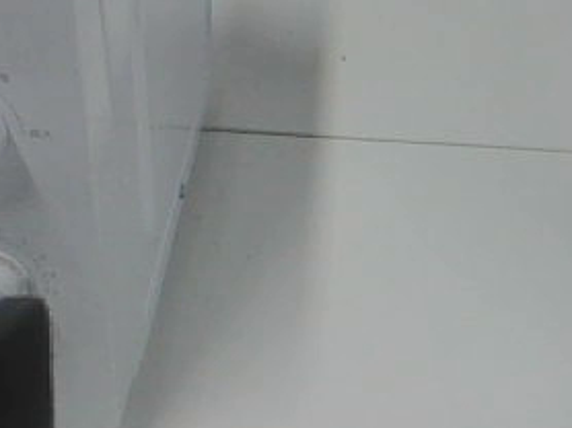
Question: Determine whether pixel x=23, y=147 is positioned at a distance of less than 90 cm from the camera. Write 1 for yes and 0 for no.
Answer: 1

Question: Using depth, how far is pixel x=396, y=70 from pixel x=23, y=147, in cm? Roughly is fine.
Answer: I get 39 cm.

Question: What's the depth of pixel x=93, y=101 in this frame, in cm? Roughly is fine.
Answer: Depth: 36 cm.

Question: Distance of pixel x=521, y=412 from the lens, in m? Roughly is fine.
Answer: About 0.50 m.

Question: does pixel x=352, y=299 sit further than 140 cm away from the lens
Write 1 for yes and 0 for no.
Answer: 0

